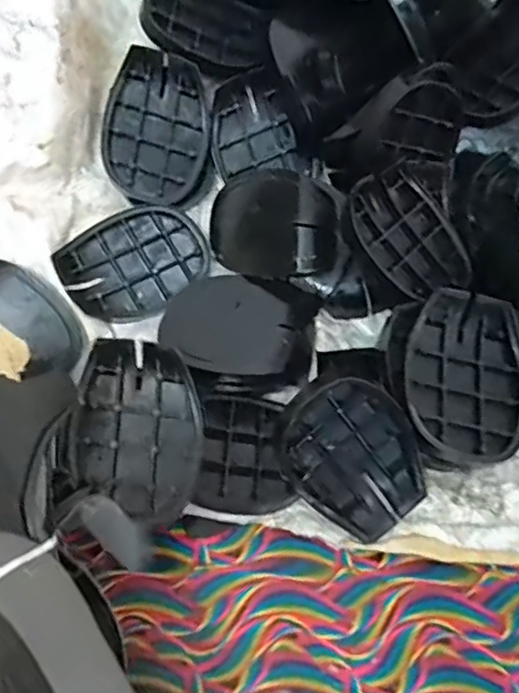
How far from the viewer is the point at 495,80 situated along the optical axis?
0.558m

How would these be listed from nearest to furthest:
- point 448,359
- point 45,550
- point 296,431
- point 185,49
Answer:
point 45,550 < point 296,431 < point 448,359 < point 185,49

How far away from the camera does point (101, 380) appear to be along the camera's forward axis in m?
0.432

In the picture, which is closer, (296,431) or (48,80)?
(296,431)

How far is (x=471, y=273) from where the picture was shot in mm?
519

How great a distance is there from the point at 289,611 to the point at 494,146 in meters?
0.451

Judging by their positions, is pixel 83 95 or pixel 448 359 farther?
pixel 83 95

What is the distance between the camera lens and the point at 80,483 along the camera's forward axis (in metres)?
0.413

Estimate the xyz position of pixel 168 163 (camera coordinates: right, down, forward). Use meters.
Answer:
(-0.080, -0.161, 0.541)

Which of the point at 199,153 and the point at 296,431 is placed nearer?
the point at 296,431

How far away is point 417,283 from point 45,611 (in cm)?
34.2

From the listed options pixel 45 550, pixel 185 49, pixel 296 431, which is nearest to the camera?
pixel 45 550

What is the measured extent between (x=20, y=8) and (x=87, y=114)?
0.312 feet

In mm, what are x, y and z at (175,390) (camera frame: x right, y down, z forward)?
(-60, 31, 442)

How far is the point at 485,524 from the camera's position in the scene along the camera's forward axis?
460 mm

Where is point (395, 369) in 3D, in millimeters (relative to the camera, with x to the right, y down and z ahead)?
(102, 17, 472)

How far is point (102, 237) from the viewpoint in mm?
536

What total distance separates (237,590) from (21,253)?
31.3cm

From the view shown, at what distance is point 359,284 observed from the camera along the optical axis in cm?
53.1

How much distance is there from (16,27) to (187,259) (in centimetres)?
22.6

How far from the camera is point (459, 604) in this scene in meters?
0.434

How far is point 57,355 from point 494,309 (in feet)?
1.109

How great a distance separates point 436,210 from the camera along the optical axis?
517 mm
